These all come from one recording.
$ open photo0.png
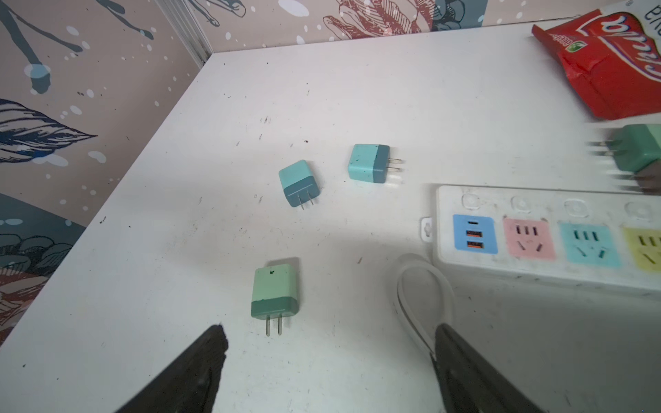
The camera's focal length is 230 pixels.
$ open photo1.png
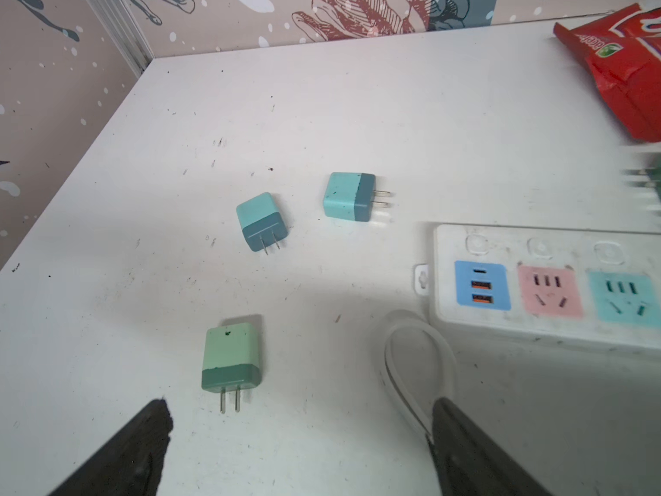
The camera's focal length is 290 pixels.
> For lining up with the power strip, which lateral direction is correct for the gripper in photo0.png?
Right
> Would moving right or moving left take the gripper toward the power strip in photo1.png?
Right
